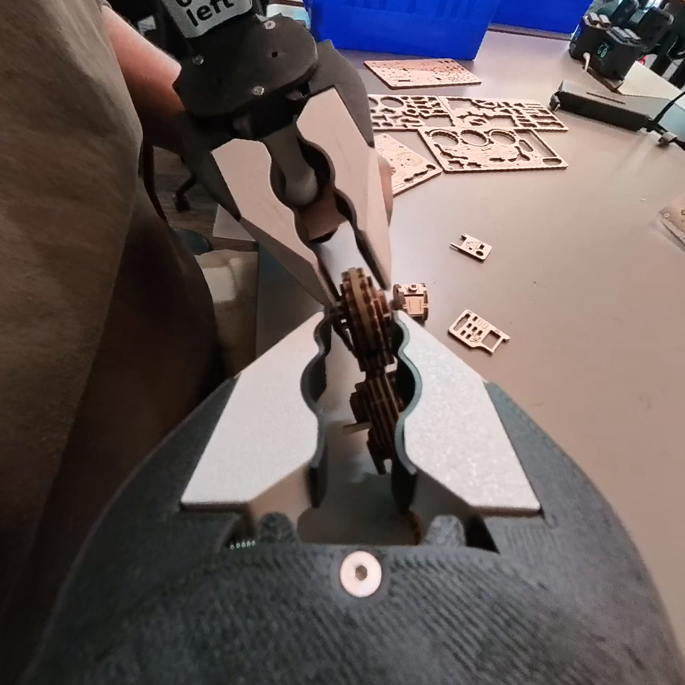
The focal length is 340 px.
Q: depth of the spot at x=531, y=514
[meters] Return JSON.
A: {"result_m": 0.060}
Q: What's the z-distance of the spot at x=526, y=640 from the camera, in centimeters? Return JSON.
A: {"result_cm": 4.2}
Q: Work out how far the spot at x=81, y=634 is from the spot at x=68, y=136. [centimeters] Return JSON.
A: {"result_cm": 17.9}
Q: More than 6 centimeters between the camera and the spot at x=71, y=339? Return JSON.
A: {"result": true}
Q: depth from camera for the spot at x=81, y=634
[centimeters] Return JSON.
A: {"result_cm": 4.9}
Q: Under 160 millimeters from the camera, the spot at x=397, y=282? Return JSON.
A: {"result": false}
